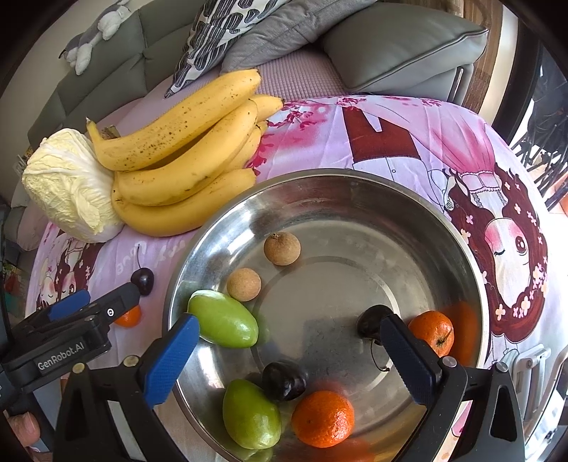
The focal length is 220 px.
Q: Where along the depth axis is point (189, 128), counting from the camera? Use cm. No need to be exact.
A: 15
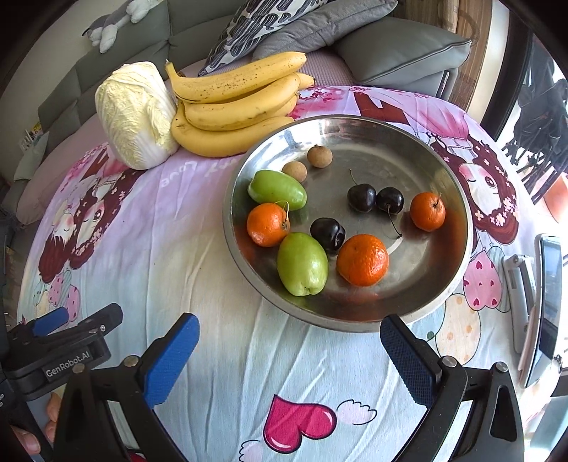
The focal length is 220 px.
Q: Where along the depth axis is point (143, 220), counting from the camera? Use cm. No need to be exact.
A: 23
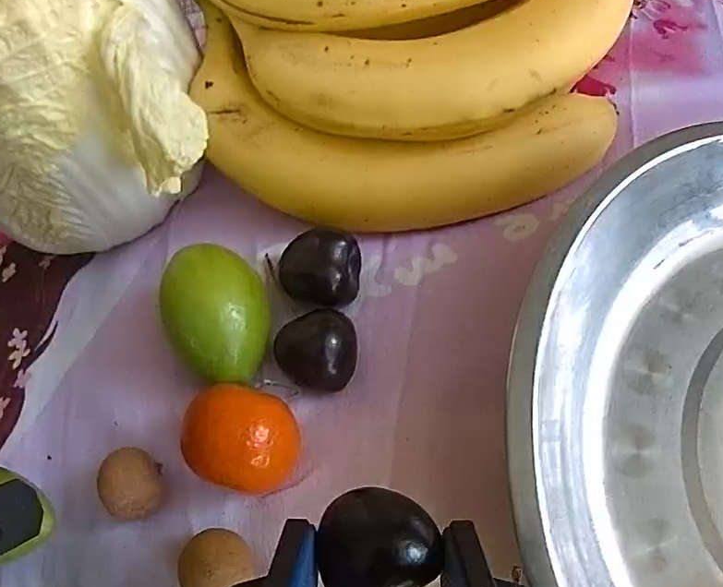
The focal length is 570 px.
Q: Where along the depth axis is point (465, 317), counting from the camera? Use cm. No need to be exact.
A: 20
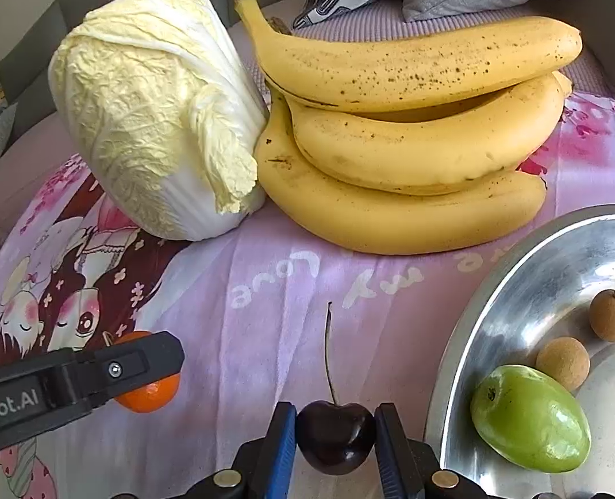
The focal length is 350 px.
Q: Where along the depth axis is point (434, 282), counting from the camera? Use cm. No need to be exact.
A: 18
